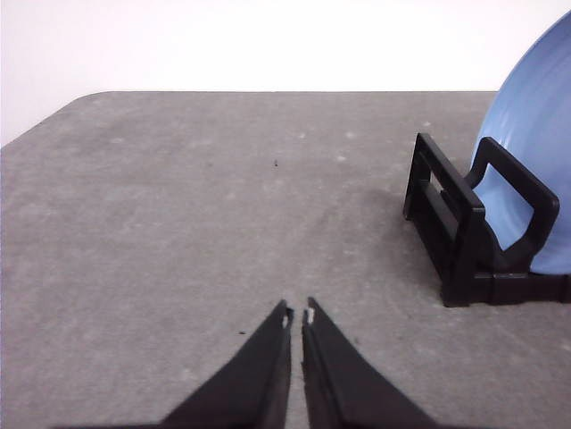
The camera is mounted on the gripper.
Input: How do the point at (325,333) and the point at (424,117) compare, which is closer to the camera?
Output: point at (325,333)
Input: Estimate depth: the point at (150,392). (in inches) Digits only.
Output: 8.9
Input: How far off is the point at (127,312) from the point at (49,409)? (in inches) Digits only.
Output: 2.9
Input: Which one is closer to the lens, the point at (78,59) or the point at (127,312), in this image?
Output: point at (127,312)
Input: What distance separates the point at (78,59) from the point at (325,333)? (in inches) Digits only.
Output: 29.6
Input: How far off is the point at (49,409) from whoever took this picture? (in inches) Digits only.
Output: 8.6
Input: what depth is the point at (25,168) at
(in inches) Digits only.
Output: 18.3
